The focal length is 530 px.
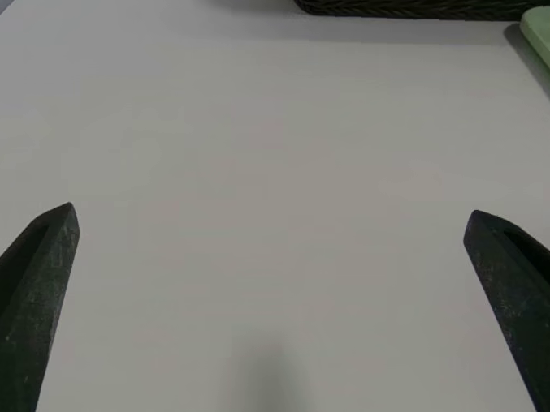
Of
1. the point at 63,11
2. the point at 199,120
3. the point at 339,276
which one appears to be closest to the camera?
the point at 339,276

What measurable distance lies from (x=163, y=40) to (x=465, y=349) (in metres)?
0.319

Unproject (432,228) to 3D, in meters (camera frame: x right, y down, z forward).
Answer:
(0.076, 0.011, 0.263)

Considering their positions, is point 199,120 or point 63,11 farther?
point 63,11

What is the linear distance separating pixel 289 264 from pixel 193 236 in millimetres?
48

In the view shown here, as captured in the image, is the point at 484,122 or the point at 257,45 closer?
the point at 484,122

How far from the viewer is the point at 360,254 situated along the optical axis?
246 mm

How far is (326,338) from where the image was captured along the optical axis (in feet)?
0.687

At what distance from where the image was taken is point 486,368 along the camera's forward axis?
0.204 m

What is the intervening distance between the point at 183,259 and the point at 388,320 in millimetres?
94

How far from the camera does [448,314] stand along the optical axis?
0.732 feet

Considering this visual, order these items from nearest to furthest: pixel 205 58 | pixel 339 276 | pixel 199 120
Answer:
pixel 339 276
pixel 199 120
pixel 205 58

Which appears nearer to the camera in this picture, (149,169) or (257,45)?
(149,169)

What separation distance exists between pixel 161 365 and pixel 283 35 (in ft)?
1.013

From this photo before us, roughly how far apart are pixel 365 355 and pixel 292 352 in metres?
0.028

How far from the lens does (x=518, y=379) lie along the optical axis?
0.201m

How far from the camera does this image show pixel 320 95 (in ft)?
1.169

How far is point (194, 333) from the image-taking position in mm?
207

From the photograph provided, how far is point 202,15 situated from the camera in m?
0.450

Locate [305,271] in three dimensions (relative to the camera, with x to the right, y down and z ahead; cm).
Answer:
(1.3, 3.0, 23.6)

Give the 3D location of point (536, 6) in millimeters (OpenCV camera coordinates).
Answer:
(212, -163, 454)

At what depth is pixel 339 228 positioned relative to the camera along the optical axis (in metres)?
0.259

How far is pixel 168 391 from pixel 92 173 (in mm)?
143
